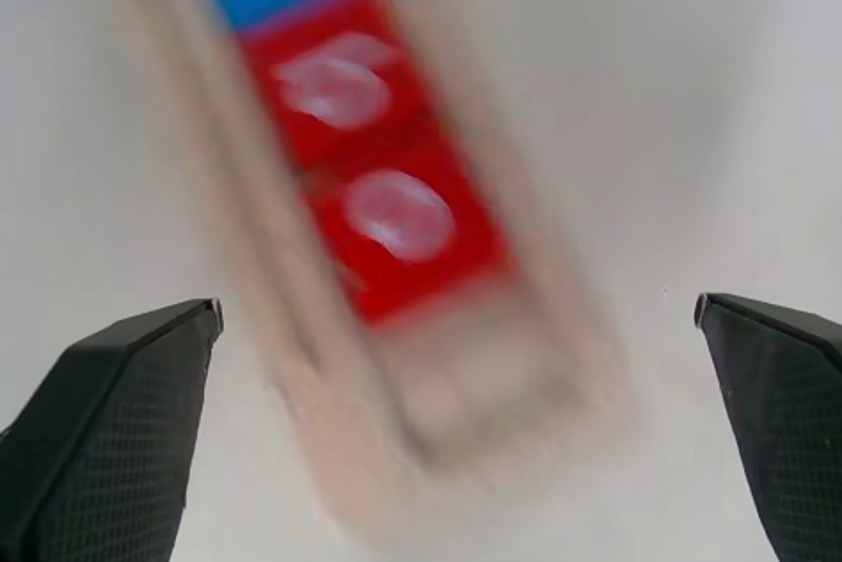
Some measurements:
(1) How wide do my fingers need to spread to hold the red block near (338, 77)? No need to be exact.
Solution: About 3 cm
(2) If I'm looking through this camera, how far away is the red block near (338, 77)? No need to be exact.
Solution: About 15 cm
